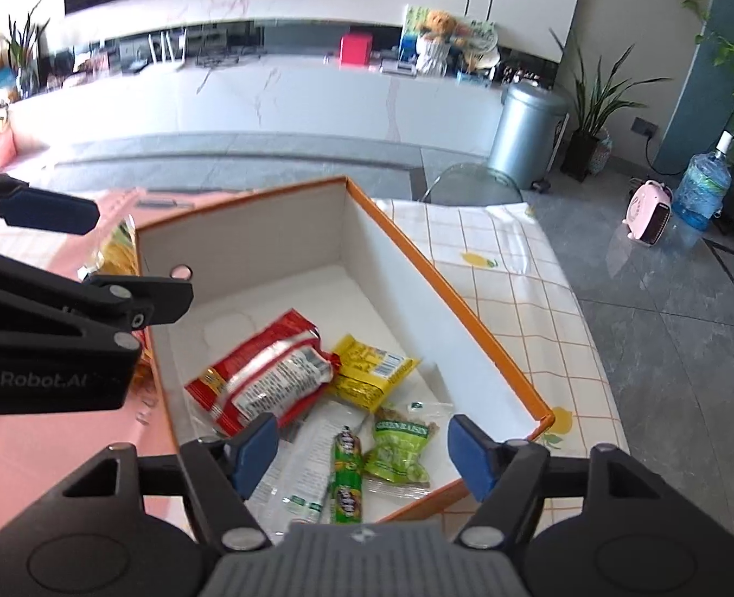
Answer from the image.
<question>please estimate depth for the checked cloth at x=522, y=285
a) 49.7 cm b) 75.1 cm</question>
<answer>a</answer>
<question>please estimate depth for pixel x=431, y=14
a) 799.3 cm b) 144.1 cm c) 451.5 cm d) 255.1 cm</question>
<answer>b</answer>
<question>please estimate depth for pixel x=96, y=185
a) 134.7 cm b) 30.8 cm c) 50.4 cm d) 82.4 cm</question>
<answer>a</answer>
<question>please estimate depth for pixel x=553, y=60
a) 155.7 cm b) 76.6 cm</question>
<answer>a</answer>
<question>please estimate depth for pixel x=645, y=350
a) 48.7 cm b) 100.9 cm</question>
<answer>b</answer>
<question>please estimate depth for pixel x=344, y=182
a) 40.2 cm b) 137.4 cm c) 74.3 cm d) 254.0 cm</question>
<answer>a</answer>
